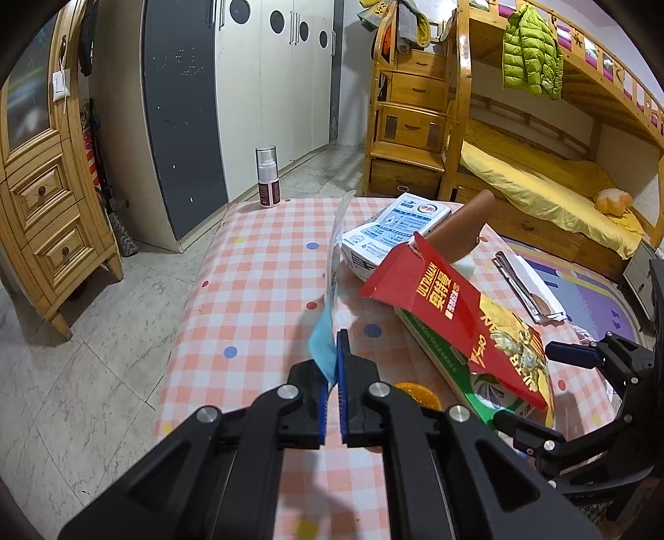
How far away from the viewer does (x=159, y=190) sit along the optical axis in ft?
2.564

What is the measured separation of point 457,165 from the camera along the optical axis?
108.6 centimetres

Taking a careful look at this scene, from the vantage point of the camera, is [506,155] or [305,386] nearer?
[305,386]

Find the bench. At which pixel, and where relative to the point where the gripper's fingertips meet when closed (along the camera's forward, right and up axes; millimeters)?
(257, 266), offset (146, -81, 51)

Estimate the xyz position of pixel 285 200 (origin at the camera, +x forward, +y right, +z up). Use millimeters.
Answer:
(409, -77, 135)

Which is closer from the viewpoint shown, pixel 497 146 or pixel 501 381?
pixel 501 381

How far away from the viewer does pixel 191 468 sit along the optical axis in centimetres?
4.3

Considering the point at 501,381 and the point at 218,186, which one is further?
the point at 218,186

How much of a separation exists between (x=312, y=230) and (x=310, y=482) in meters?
0.286

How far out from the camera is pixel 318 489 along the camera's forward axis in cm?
11.9

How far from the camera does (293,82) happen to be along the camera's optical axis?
134.3 centimetres

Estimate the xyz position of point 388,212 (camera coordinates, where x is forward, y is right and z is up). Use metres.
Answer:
(0.260, 0.061, 0.072)

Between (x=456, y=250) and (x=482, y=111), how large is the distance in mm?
2623

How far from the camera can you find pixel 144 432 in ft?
1.466

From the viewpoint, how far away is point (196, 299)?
0.241m

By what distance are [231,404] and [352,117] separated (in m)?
2.813

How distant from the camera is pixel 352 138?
2447mm

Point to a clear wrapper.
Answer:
(334,266)

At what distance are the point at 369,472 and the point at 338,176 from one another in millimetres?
1791
